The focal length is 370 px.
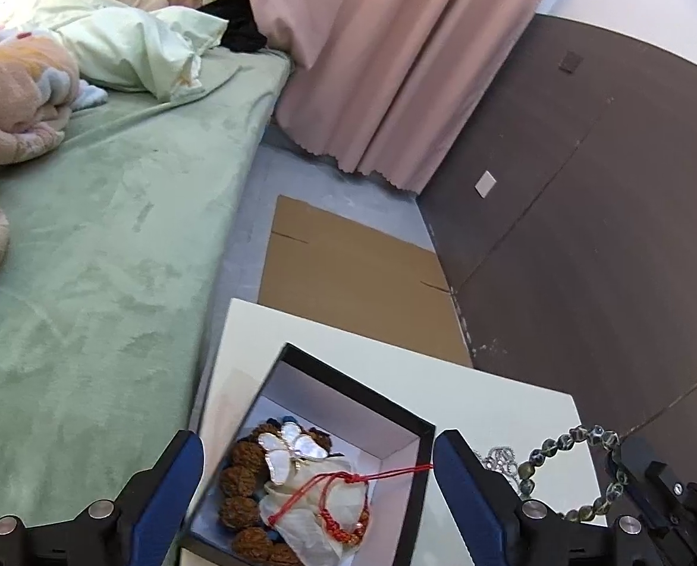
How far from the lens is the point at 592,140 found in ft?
2.777

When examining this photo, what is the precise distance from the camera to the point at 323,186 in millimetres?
1482

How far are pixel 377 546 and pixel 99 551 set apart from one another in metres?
0.164

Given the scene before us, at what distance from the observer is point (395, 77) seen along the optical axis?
4.180 ft

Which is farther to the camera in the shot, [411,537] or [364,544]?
[364,544]

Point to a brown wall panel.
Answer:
(610, 221)

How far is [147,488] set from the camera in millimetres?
68

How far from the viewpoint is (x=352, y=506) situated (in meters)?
0.177

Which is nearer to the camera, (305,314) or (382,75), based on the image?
(305,314)

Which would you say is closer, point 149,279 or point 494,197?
point 149,279

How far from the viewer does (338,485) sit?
0.580 ft

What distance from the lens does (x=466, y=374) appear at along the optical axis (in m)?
0.344

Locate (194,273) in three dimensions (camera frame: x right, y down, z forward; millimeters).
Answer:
(-127, -10, 286)

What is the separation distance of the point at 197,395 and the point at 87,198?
22.5cm

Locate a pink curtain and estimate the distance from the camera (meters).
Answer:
(402,43), 1.188 meters

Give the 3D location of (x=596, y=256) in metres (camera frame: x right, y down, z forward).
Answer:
(0.628, -0.091, 0.775)

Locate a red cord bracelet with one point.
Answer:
(342,503)

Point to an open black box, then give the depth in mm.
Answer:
[402, 435], 209 mm

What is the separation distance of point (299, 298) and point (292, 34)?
944 millimetres

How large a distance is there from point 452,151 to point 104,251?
5.250 feet

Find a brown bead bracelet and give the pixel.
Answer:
(241, 483)

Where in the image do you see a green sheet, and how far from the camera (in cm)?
(45,310), 18.8 cm

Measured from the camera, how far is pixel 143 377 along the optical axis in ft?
0.653
